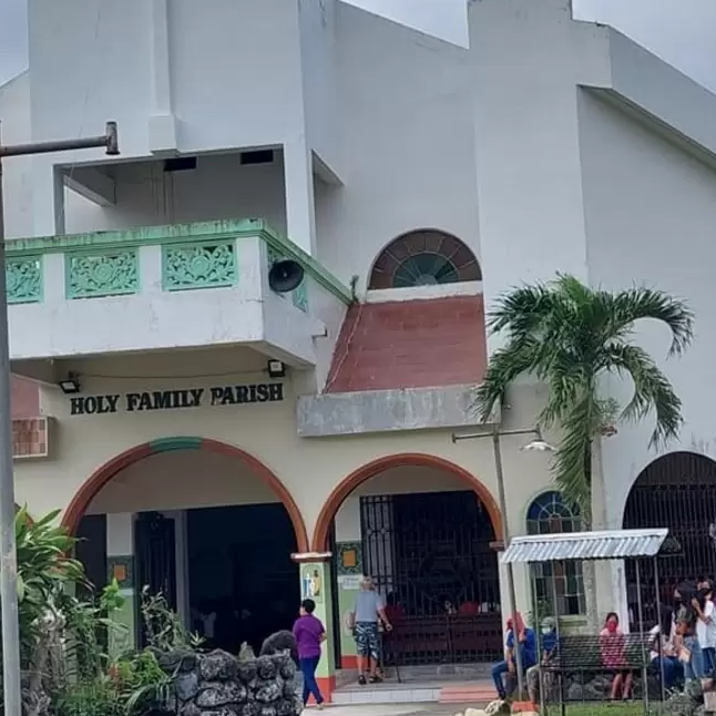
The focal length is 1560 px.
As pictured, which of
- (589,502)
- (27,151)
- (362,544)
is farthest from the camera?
(362,544)

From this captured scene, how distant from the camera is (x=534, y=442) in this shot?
17543 mm

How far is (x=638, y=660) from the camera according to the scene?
50.3 ft

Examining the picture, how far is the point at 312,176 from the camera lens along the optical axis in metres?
20.1

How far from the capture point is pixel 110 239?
1769 centimetres

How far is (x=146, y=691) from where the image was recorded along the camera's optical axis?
11.0 meters

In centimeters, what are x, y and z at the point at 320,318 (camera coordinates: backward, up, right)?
(-1951, 49, -46)

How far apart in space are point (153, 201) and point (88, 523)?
4.85 metres

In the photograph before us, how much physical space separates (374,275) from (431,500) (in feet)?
10.8

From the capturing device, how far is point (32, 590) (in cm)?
1042

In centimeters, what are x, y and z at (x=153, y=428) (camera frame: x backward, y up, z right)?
(-1964, -89, -258)

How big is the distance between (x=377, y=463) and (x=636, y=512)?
129 inches

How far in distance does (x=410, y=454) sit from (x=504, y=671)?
3470 mm

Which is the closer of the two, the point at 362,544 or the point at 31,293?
the point at 31,293

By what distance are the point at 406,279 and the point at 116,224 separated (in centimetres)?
422

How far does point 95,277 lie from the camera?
17.7 metres

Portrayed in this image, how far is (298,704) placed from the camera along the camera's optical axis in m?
12.0

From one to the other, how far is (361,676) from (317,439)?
126 inches

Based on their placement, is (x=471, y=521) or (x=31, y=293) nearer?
(x=31, y=293)

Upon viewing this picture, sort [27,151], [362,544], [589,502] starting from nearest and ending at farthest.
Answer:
1. [27,151]
2. [589,502]
3. [362,544]

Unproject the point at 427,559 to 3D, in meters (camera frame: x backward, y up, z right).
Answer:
(-21.71, -2.79, 0.96)

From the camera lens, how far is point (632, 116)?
1969 centimetres
